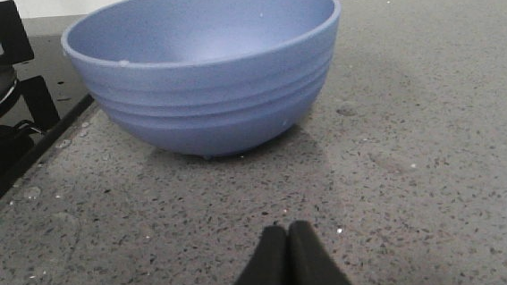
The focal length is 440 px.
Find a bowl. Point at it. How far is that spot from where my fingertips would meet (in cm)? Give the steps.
Where the fingertips would meet: at (292, 256), depth: about 11.7 cm
Bowl: at (204, 66), depth: about 18.1 cm
Ahead = object depth - fingertip depth = 18.1 - 11.7 = 6.4 cm
Right of the fingertips: about -3.6 cm
Down from the fingertips: about -6.1 cm
Straight-line distance = sqrt(ahead^2 + right^2 + down^2) = sqrt(6.4^2 + (-3.6)^2 + (-6.1)^2) = 9.5 cm
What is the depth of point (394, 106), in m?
0.289
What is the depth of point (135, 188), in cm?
23.3
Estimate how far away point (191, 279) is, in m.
0.178
